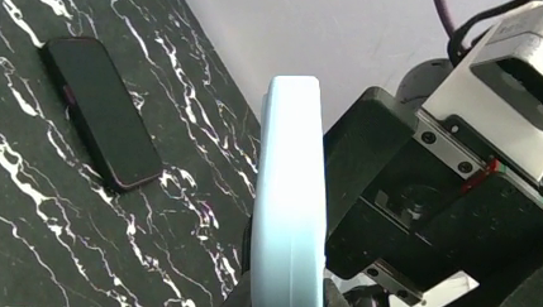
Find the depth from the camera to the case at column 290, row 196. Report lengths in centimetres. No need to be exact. Roughly 10 centimetres.
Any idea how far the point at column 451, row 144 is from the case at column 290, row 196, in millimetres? It comes to 137 millimetres.
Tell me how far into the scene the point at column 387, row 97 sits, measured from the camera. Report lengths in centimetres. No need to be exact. About 20 centimetres from the camera.
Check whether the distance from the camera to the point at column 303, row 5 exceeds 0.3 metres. yes
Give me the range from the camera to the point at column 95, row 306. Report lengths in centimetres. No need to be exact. Around 44 centimetres.
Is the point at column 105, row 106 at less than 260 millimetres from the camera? no
